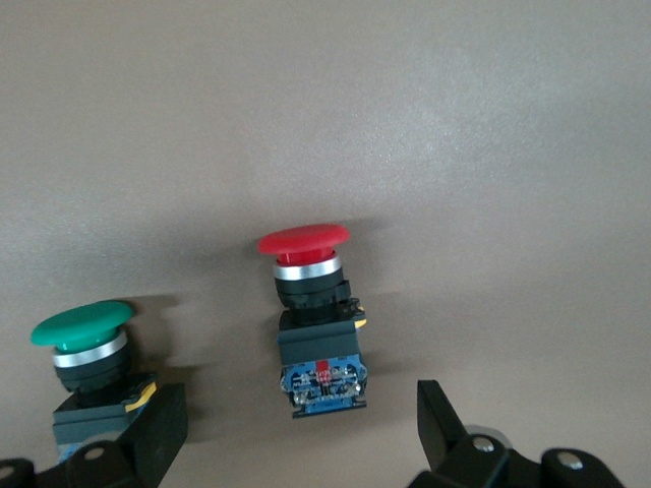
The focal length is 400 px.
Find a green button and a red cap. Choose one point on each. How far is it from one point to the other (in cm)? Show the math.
Green button: at (84, 327), depth ≈ 16.2 cm
Red cap: at (299, 246), depth ≈ 15.4 cm
Offset in the image plane ≈ 9.6 cm
Depth offset = 16.2 − 15.4 = 0.8 cm
Distance = √(offset in the image plane² + depth offset²) = √(9.6² + 0.8²) = 9.6 cm
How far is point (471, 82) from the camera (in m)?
0.176
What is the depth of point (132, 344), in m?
0.193
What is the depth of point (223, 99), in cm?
17.7
